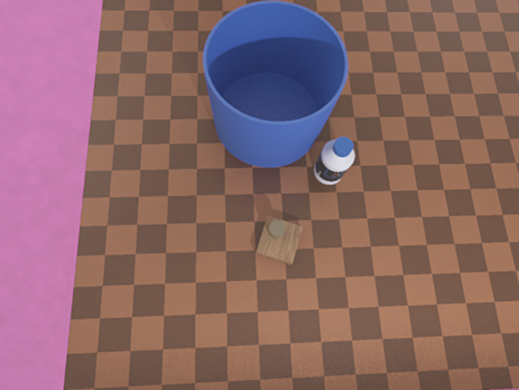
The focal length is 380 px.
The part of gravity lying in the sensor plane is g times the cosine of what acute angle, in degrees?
72°
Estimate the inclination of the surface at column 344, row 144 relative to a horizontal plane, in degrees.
0°
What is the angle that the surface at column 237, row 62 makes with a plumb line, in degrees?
2°
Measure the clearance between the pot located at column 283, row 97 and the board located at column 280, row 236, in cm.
9.4 cm
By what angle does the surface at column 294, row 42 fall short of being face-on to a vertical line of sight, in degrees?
88°
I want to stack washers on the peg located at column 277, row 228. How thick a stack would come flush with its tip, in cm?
2.5 cm
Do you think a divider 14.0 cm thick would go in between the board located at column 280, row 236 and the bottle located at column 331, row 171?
no
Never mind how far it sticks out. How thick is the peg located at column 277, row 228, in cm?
2.6 cm
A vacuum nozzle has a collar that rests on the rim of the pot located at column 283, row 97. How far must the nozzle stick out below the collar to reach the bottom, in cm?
16.9 cm
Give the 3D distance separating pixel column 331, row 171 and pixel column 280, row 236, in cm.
13.7 cm
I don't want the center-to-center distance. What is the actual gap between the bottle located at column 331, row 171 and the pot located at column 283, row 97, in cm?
2.2 cm
